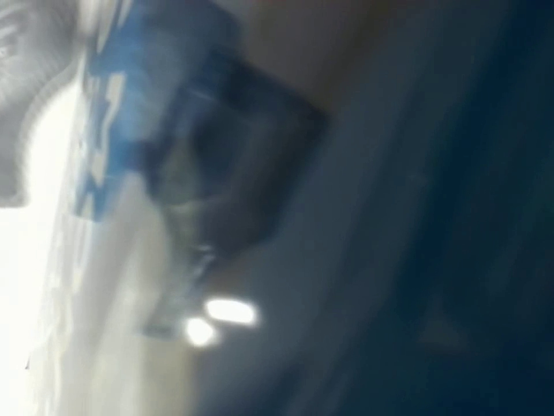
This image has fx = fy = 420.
The distance from the camera to point (x=5, y=360) comes out to 0.228 meters.
As the crow flies, point (x=5, y=360) to point (x=17, y=74) is 0.155 meters.
Taking depth into account, point (x=22, y=33) and point (x=32, y=260) are 0.114 meters apart.
Point (x=8, y=234) lies at roughly 0.210 meters from the camera.
From the lens, point (x=32, y=260) is about 0.220 meters away.
Point (x=12, y=177) is at a depth of 0.204 meters.
In camera coordinates, point (x=25, y=79) has a depth of 0.199 meters.
